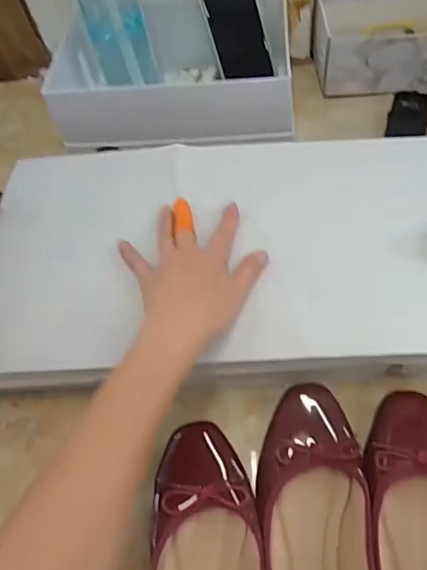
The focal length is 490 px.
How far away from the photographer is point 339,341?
0.46m

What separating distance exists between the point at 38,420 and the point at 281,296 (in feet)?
0.87

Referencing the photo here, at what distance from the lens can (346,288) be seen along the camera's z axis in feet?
1.60

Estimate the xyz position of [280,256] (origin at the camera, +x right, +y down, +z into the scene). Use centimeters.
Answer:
(6.9, -2.9, 49.6)

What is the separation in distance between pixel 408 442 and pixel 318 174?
0.28 m

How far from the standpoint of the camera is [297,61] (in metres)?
0.74

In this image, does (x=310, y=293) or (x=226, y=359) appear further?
(x=310, y=293)

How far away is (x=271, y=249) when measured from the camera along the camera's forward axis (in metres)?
0.50

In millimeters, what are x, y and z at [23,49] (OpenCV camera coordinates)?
(-303, -380, 805)

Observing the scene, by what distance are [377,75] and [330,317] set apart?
0.40 metres

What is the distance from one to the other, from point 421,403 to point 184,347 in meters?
0.23

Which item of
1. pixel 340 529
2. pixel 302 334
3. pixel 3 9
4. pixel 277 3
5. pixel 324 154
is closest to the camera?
pixel 340 529

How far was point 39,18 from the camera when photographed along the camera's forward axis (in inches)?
27.88

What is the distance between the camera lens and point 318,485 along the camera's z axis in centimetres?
43.4

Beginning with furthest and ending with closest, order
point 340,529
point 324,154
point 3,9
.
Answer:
point 3,9, point 324,154, point 340,529

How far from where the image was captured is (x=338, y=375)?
1.576ft

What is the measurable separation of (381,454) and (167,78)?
59.7cm

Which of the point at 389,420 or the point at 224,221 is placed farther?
the point at 224,221

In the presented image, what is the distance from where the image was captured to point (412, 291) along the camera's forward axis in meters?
0.47

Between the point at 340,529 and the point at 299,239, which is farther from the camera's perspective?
the point at 299,239

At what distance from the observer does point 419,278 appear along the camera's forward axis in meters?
0.48

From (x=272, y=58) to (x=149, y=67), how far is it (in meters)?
0.18

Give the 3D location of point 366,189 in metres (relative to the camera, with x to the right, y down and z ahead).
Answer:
(0.163, -0.101, 0.506)
